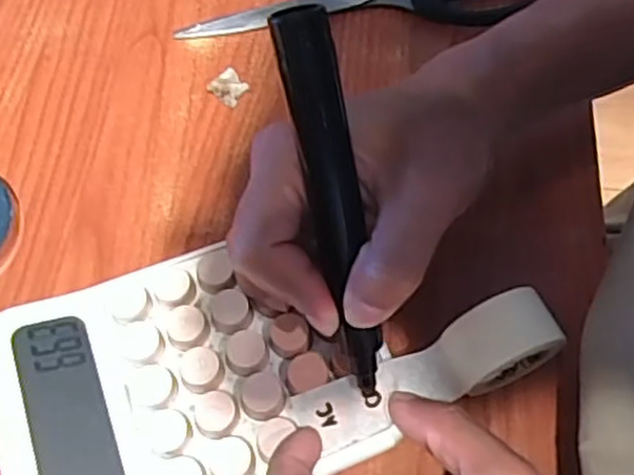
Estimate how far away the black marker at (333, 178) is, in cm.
25.7
